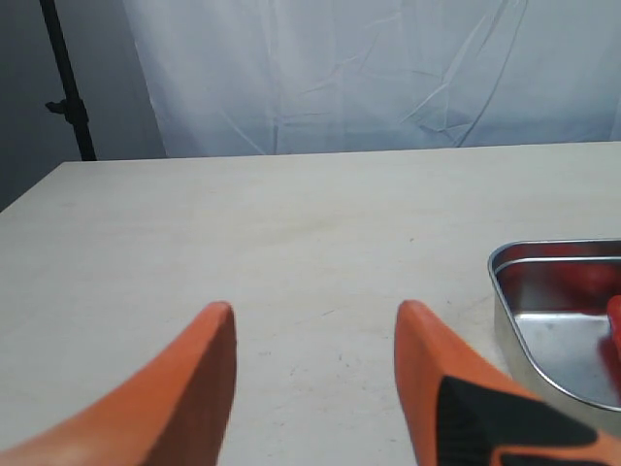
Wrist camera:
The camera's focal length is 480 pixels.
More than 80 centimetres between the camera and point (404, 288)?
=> Nope
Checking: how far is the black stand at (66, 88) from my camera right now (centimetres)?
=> 72.2 centimetres
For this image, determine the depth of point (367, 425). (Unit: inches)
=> 12.3 inches
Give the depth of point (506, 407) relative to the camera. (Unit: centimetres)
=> 7.2 centimetres
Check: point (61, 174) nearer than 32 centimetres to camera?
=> Nope
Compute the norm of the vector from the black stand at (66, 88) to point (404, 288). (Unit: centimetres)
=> 59.4 centimetres
